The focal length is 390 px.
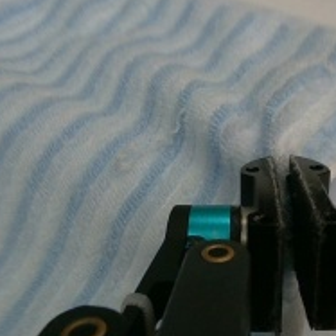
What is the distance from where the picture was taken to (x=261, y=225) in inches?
2.96

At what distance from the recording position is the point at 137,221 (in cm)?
13.3

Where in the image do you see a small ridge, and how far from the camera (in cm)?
(238, 128), 12.5 cm

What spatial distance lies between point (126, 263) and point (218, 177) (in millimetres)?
43

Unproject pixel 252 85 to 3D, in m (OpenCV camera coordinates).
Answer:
(0.033, -0.032, 0.151)

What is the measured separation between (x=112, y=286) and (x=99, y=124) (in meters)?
0.069

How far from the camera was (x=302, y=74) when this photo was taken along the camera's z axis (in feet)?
0.476

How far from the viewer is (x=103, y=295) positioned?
0.123 m

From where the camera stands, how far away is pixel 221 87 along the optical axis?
0.158 meters

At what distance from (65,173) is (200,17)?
105 mm

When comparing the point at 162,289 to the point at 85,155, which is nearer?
the point at 162,289

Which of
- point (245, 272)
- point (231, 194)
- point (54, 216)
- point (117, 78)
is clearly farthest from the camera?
point (117, 78)

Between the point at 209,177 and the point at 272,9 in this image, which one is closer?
the point at 209,177

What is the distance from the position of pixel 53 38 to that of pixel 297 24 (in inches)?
4.97

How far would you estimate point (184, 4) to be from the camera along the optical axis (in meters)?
0.210

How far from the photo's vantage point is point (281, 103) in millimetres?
132

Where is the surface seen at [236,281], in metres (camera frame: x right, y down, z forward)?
(0.011, 0.017, 0.059)

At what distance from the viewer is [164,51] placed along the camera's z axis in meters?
0.192
